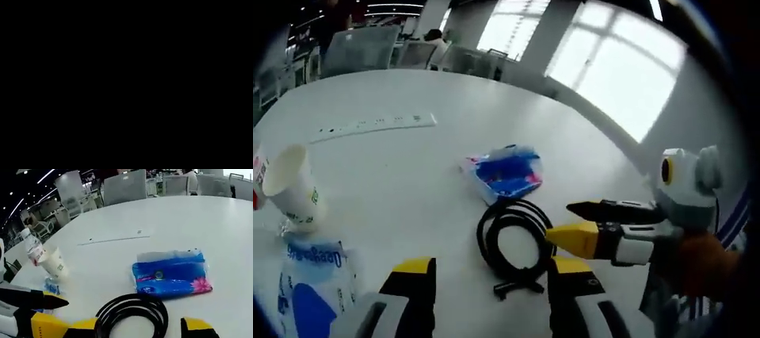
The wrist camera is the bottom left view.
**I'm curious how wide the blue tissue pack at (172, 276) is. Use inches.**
3.2 inches.

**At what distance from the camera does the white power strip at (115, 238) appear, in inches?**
16.8 inches.

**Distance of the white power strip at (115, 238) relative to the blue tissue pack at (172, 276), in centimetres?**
27.4 centimetres.

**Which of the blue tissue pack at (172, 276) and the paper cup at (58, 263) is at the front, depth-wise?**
The blue tissue pack.

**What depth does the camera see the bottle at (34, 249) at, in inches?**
10.3 inches.

